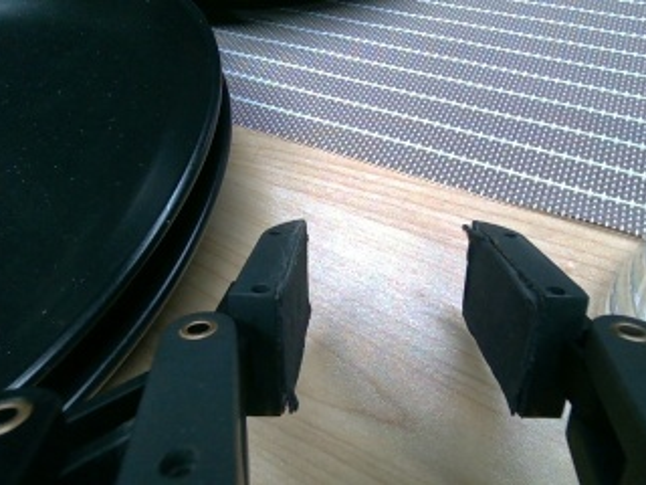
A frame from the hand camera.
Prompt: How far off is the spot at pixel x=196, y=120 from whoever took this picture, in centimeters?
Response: It's 11.6 centimeters away.

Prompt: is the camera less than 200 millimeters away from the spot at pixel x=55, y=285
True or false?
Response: true

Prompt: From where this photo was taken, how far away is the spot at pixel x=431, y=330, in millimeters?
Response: I'd estimate 113 millimeters.

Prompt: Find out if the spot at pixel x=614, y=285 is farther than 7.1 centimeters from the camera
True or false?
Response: true

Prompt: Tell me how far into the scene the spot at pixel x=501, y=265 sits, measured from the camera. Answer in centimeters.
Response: It's roughly 7.7 centimeters from the lens.

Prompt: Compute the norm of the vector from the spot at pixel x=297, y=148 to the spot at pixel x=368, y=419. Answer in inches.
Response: Approximately 3.7 inches.

